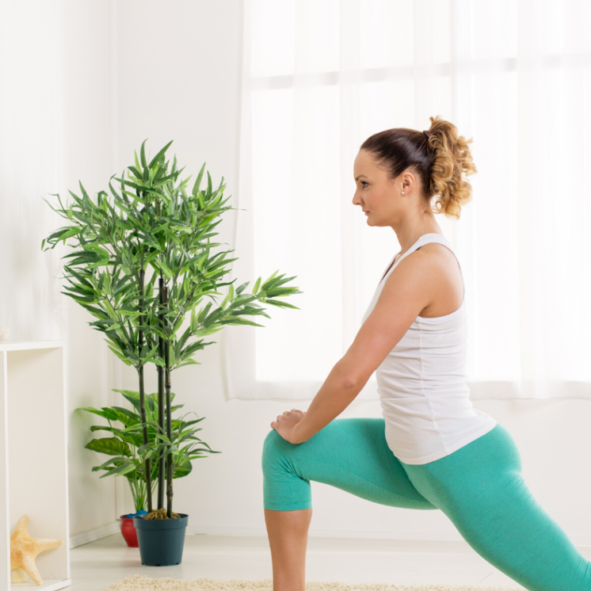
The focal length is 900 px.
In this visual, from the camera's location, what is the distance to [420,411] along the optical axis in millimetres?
1933

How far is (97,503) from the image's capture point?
11.9 ft

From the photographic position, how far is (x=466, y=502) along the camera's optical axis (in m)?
1.88

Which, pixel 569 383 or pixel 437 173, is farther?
pixel 569 383

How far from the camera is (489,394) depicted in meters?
3.47

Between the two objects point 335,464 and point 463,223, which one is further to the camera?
point 463,223

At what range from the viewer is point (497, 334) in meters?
3.49

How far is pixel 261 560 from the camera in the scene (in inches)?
125

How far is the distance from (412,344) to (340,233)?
5.61 feet

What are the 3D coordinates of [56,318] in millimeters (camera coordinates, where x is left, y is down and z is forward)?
(911, 86, 3408)

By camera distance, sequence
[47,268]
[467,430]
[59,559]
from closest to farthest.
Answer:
1. [467,430]
2. [59,559]
3. [47,268]

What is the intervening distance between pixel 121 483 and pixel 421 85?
206 cm

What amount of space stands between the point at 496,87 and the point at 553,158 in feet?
1.17

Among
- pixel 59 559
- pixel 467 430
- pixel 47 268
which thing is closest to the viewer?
pixel 467 430

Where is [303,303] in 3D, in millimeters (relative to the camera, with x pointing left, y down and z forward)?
(-33, 31, 3650)

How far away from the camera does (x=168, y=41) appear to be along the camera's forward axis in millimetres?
3891

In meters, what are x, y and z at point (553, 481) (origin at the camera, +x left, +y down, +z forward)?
(-0.99, 0.71, 3.46)

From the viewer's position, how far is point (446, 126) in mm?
2047

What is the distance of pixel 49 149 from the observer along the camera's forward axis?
134 inches

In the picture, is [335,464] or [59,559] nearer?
[335,464]

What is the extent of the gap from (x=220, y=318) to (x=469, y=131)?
1242 millimetres

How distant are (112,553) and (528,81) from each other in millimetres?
2377

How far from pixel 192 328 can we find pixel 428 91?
1.33 meters
